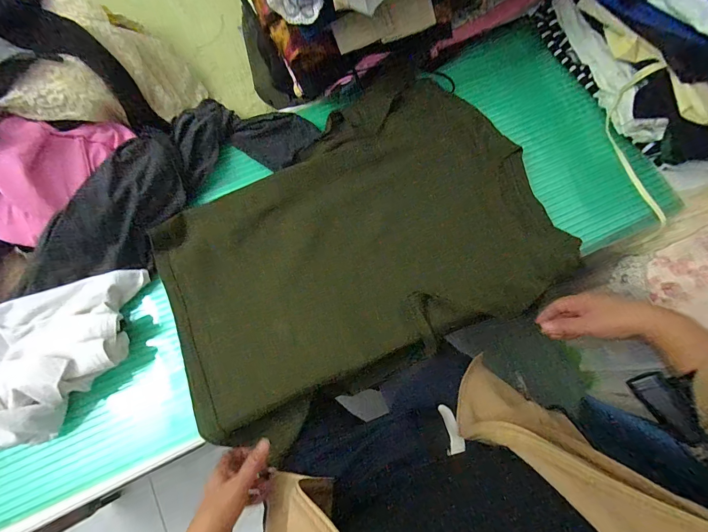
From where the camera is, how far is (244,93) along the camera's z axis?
621 mm

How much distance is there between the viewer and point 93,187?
0.447m

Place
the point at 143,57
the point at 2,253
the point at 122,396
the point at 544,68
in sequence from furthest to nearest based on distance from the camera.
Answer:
1. the point at 122,396
2. the point at 544,68
3. the point at 143,57
4. the point at 2,253

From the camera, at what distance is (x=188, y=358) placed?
46.0 centimetres

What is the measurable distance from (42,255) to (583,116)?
32.50 inches

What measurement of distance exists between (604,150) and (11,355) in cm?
88.7

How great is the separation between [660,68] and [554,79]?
0.152 meters

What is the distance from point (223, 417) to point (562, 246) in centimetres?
51.9

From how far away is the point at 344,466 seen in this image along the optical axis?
1.467ft

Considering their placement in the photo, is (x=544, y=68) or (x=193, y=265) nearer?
(x=193, y=265)

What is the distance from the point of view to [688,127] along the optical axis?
48.2 cm

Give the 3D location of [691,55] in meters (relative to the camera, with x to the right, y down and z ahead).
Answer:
(0.437, -0.272, 0.440)

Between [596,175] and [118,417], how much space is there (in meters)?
0.989

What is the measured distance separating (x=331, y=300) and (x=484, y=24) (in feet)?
1.662

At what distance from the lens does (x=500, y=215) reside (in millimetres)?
512

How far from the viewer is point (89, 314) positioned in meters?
0.433

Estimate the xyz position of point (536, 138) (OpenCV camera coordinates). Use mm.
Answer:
(343, -239, 638)

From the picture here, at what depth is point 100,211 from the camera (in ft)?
1.462

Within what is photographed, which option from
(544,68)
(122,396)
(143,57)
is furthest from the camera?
(122,396)

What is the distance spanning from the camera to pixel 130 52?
0.507m

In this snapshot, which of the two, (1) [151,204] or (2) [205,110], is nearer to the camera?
(1) [151,204]

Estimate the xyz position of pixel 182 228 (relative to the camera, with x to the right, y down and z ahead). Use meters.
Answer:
(-0.252, -0.056, 0.499)

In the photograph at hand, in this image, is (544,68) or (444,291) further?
(544,68)
